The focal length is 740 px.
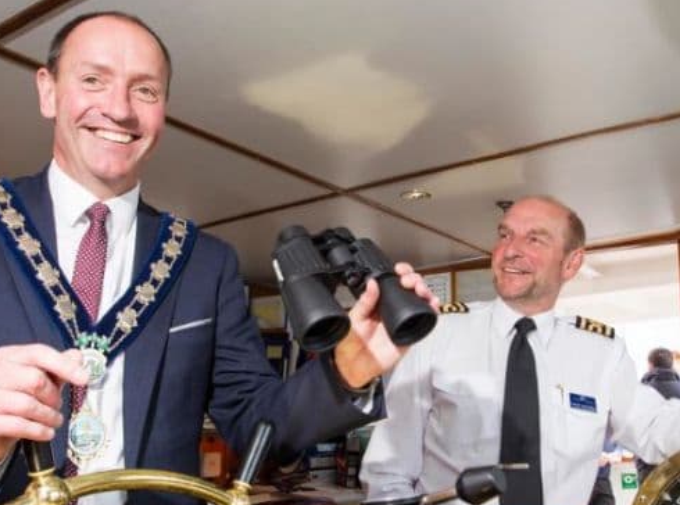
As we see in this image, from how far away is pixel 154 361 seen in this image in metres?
1.24

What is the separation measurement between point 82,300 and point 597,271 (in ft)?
15.0

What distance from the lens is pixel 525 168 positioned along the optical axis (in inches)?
123

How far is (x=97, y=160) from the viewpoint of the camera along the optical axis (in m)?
1.33

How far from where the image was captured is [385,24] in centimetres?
202

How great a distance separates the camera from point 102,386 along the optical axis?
3.95 feet

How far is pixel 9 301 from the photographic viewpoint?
1.18m

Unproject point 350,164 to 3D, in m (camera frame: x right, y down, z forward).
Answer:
(0.04, -0.36, 3.08)

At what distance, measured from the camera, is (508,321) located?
2747 millimetres

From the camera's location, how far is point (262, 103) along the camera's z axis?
2.51 m

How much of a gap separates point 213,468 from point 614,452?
352 centimetres

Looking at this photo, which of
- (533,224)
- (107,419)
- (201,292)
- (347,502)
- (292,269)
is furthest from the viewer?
(347,502)

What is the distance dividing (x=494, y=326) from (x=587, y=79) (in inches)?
36.7

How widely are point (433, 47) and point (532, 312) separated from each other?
1132mm

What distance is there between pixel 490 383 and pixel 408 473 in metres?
0.43

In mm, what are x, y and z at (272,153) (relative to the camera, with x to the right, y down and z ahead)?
(-264, -388, 2962)

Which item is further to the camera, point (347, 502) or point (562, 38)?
point (347, 502)

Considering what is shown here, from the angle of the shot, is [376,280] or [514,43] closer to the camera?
[376,280]

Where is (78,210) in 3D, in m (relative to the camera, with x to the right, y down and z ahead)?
(-0.48, -0.08, 1.37)

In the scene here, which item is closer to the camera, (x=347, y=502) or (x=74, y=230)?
(x=74, y=230)

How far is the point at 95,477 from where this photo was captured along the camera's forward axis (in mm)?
688

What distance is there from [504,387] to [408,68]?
3.71ft

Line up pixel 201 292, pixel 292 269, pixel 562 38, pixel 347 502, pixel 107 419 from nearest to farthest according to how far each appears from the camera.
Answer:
pixel 292 269
pixel 107 419
pixel 201 292
pixel 562 38
pixel 347 502
